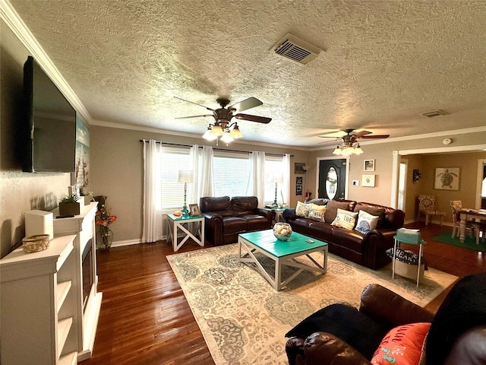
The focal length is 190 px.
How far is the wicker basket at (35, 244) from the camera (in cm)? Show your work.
Edges: (22, 245), (49, 242)
True size ≈ 16.1 cm
Size in the image = sqrt((49 - 22)^2 + (245 - 242)^2) = 27 px
Depth = focal length * true size / size in the image = 190 * 16.1 / 27 = 113.3 cm
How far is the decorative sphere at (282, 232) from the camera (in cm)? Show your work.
Edges: (272, 231), (292, 231)
True size ≈ 30.2 cm
Size in the image = 292 - 272 = 20 px
Depth = focal length * true size / size in the image = 190 * 30.2 / 20 = 286.9 cm
